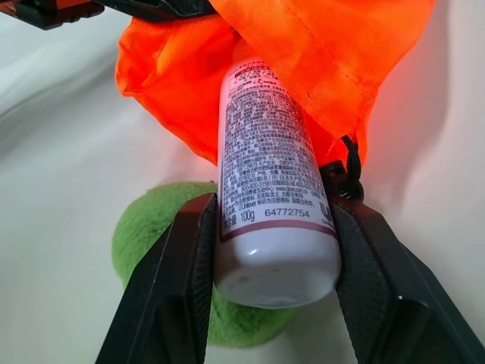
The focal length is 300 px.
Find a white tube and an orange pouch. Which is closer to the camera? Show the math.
White tube: at (278, 254), depth ≈ 7.0 cm
Orange pouch: at (332, 51), depth ≈ 9.4 cm
Compare the depths: 7.0 < 9.4
Answer: white tube
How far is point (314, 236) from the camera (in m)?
0.073
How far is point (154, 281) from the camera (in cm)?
6.2
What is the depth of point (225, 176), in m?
0.092
